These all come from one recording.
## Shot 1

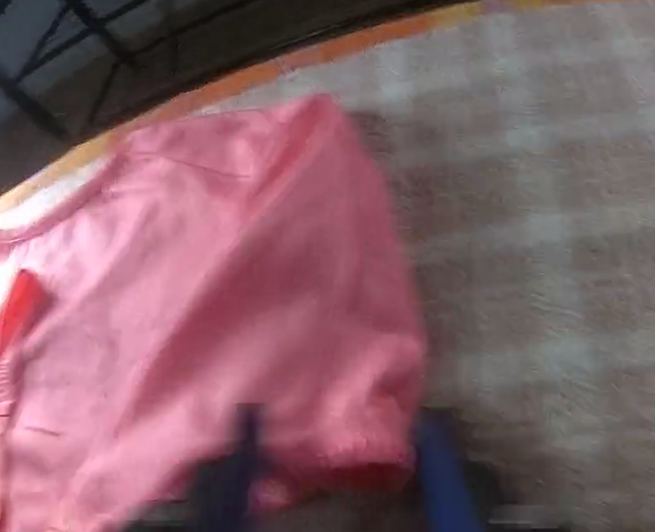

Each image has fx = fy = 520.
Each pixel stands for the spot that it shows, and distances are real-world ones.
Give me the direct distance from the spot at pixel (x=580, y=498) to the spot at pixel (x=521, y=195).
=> About 9.2 centimeters.
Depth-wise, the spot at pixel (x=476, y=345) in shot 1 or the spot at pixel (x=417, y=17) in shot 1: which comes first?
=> The spot at pixel (x=476, y=345) in shot 1.
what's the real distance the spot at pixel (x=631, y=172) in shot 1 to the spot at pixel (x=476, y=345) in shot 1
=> About 7.6 centimeters.
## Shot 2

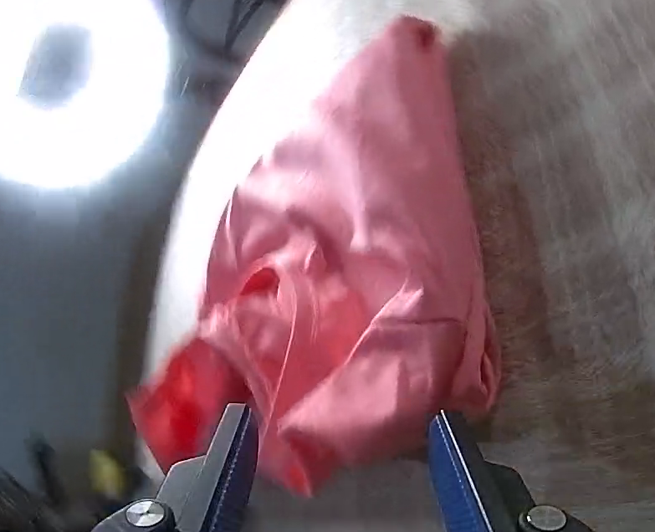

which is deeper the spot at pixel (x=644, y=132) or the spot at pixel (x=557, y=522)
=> The spot at pixel (x=644, y=132).
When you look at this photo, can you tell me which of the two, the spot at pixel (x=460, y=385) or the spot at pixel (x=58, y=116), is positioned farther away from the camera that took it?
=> The spot at pixel (x=58, y=116).
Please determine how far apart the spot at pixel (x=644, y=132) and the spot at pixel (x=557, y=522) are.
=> About 9.6 centimeters.
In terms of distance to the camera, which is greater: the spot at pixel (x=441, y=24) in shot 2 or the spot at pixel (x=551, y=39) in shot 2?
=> The spot at pixel (x=441, y=24) in shot 2.
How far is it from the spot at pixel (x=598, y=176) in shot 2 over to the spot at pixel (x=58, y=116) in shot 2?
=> About 68.6 centimeters.
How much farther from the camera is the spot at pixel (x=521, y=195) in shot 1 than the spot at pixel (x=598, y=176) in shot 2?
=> 3.4 centimeters.
